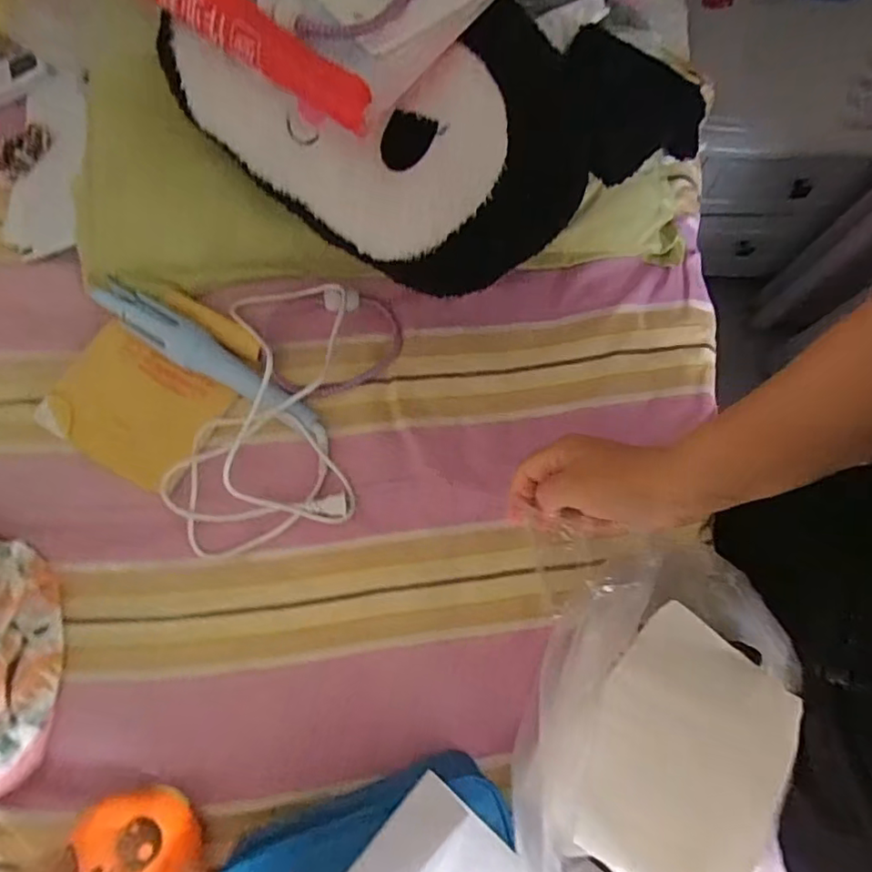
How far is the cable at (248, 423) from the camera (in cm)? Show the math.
Edge pixels: (253, 297), (253, 551)
True size parallel to the image plane ≈ 29.0 cm
Apparent size = 551 - 297 = 254 px
Focal length ≈ 580 px
Depth = focal length * true size / apparent size = 580 * 29.0 / 254 = 66.2 cm
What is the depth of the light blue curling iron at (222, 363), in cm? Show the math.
Edge pixels: (107, 281), (322, 442)
True size parallel to the image plane ≈ 31.1 cm
Apparent size = sqrt((322 - 107)^2 + (442 - 281)^2) = 269 px
Depth = focal length * true size / apparent size = 580 * 31.1 / 269 = 67.1 cm
